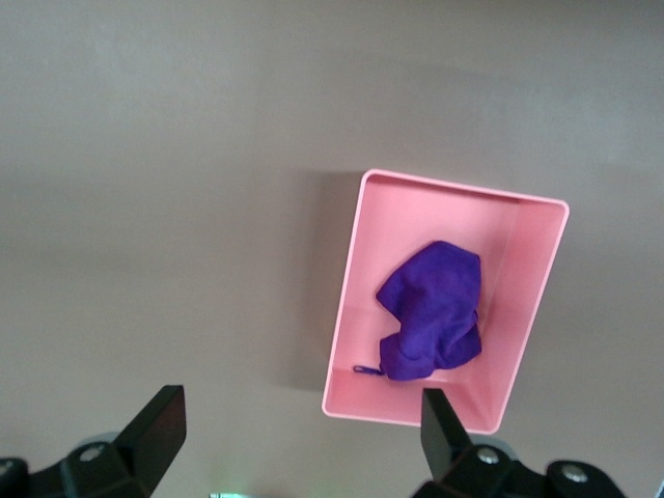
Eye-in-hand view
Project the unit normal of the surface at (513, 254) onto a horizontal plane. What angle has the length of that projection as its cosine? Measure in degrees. 3 deg
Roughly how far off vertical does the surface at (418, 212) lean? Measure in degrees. 90 deg
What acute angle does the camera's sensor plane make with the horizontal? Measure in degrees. 16 deg
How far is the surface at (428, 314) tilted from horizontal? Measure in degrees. 9 deg
